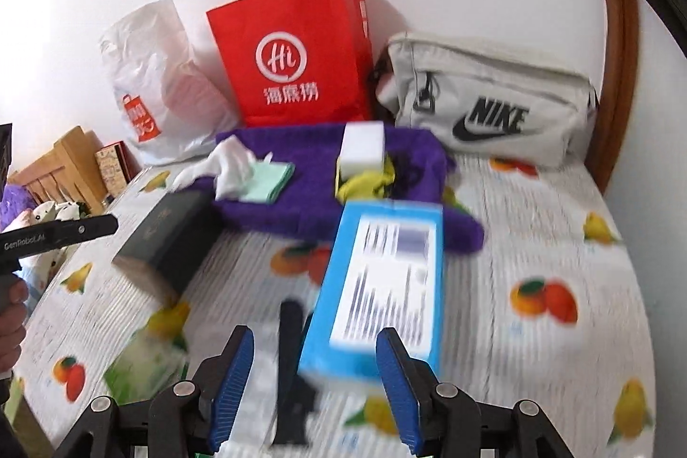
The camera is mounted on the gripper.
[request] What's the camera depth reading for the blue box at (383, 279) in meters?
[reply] Approximately 0.201 m.
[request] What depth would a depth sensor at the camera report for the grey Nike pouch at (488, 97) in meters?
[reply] Approximately 0.302 m.
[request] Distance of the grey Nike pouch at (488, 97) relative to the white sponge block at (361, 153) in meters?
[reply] Approximately 0.210 m.
